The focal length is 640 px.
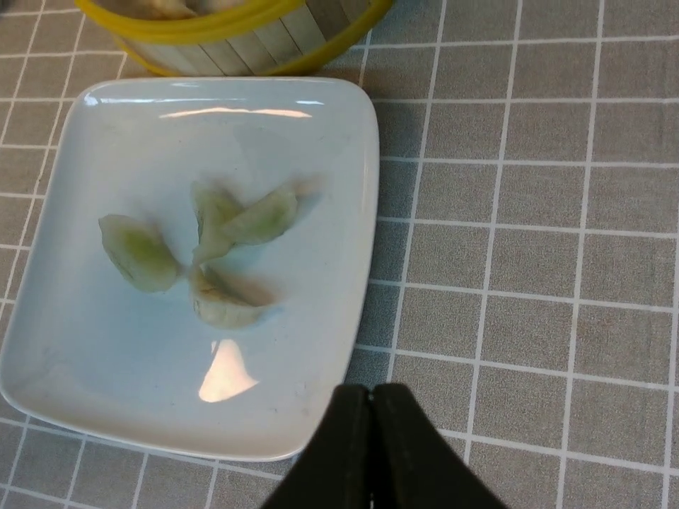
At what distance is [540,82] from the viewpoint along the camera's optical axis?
0.38m

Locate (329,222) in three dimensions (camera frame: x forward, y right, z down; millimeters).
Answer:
(385, -6, -19)

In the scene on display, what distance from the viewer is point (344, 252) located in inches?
14.76

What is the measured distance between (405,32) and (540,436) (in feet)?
0.85

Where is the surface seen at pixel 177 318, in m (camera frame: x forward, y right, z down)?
(0.399, -0.101, 0.040)

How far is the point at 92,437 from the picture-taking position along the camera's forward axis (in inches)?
15.85

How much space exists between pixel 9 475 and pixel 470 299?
31.4cm

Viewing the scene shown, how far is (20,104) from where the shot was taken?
0.51 meters

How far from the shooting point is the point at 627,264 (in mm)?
331

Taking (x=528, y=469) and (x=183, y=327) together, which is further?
(x=183, y=327)

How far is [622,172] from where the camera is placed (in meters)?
0.34

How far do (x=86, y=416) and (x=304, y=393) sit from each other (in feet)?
0.48

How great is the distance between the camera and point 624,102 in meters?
0.36

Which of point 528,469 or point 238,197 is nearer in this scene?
point 528,469

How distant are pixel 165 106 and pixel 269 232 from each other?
12.8 centimetres

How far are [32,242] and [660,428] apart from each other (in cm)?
39.3

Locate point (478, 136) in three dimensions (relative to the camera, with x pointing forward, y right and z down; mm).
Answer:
(378, 82, -70)

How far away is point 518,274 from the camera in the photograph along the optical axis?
348 mm

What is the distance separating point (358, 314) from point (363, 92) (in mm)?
132

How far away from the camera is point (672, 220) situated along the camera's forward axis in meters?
0.33
